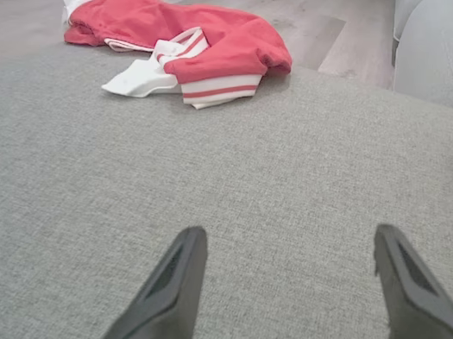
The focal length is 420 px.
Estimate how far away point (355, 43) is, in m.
1.94
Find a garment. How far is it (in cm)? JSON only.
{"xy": [194, 62], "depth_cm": 29.7}
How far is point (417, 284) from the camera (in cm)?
8.8
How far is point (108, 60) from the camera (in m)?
0.36
